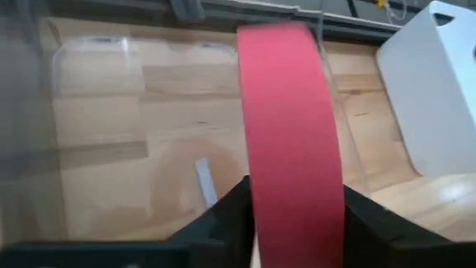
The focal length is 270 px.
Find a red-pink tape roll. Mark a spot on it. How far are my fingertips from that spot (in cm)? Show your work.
Where the fingertips would meet: pixel (290, 190), depth ≈ 11.0 cm
Red-pink tape roll: pixel (288, 134), depth ≈ 7.3 cm
Forward = object depth - fingertip depth = 7.3 - 11.0 = -3.7 cm
Right of the fingertips ≈ -0.4 cm
Down from the fingertips ≈ -2.2 cm
Distance = sqrt(forward^2 + right^2 + down^2) = sqrt((-3.7)^2 + (-0.4)^2 + (-2.2)^2) = 4.3 cm
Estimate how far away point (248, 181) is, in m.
0.10
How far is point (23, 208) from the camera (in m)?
0.14
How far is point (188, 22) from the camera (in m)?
0.22
